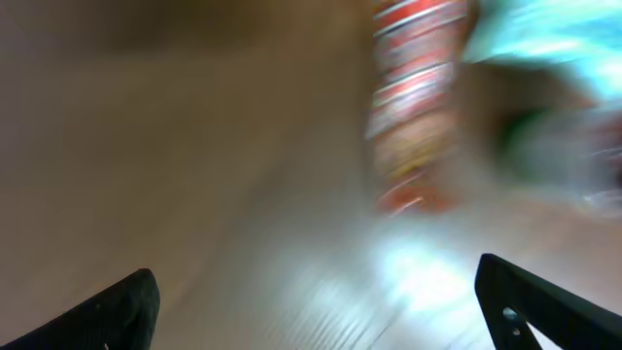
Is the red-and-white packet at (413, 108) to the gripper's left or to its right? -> right
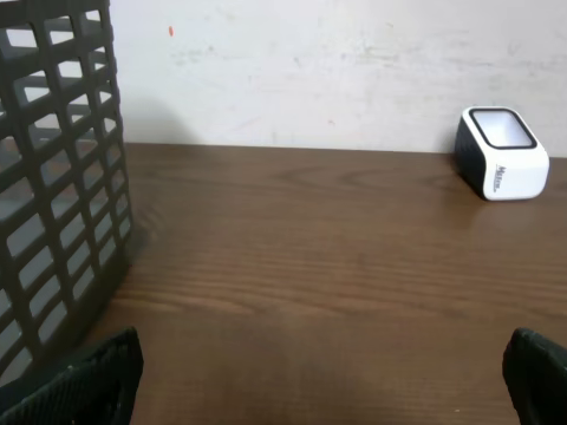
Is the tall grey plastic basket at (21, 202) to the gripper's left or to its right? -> left
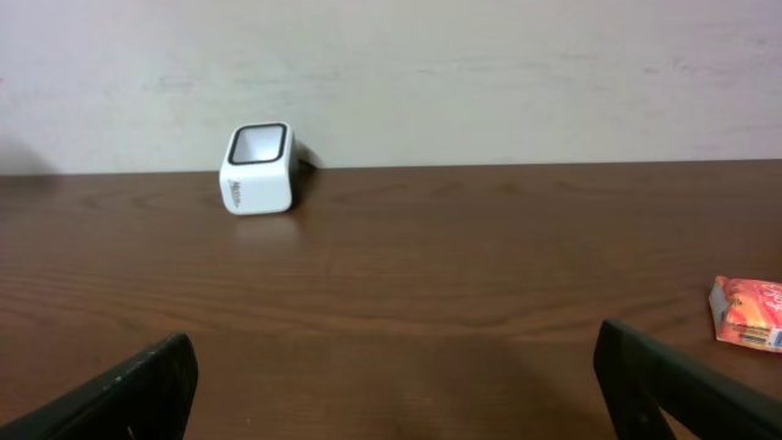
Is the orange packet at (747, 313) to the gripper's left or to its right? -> right
